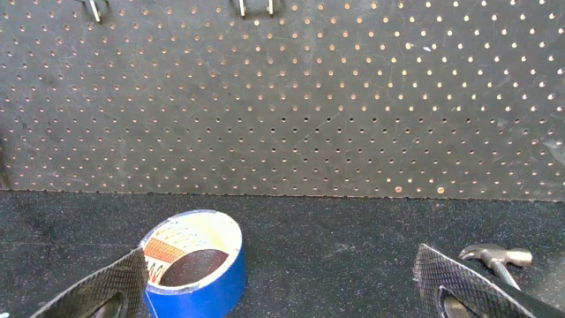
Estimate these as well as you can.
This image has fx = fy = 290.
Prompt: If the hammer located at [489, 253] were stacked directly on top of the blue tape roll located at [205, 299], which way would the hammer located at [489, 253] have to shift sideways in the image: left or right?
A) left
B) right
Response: A) left

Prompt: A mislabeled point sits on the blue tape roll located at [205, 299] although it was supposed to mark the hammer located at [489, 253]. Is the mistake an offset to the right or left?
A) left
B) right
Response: A) left

